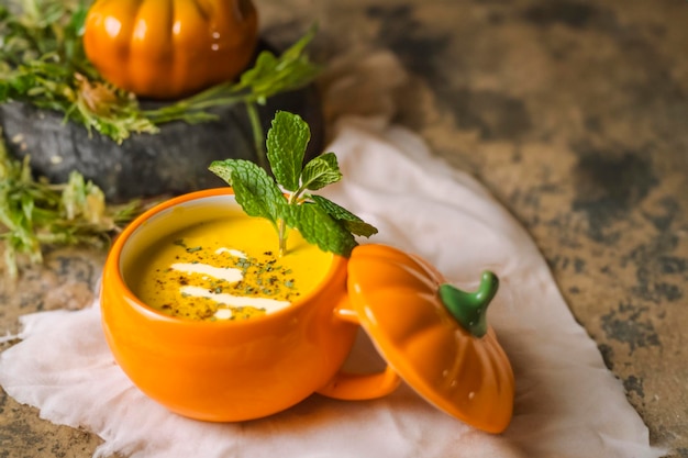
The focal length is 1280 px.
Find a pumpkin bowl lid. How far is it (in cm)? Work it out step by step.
Position in the image: (433, 334)
Opposite edges: (356, 248), (510, 420)
Apparent size = √((510 - 356)² + (420 - 248)²) = 231 px
Real size ≈ 9.8 cm
Depth = focal length · real size / apparent size = 1280 · 9.8 / 231 = 54.3 cm
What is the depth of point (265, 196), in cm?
57.9
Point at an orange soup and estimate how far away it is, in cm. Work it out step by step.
Position in the image: (226, 269)
Opposite edges: (128, 280), (330, 263)
Apparent size = √((330 - 128)² + (280 - 263)²) = 203 px
Real size ≈ 9.1 cm
Depth = focal length · real size / apparent size = 1280 · 9.1 / 203 = 57.4 cm
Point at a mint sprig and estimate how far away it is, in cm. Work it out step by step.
Position in the image: (295, 190)
Opposite edges: (226, 159), (352, 247)
Apparent size = √((352 - 226)² + (247 - 159)²) = 154 px
Real size ≈ 6.9 cm
Depth = focal length · real size / apparent size = 1280 · 6.9 / 154 = 57.4 cm
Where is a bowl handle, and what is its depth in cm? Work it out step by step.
Position in the image: (358, 380)
Opposite edges: (341, 301), (366, 399)
Apparent size = √((366 - 341)² + (399 - 301)²) = 101 px
Real size ≈ 4.6 cm
Depth = focal length · real size / apparent size = 1280 · 4.6 / 101 = 58.3 cm
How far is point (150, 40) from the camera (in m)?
0.707
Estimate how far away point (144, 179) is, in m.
0.720
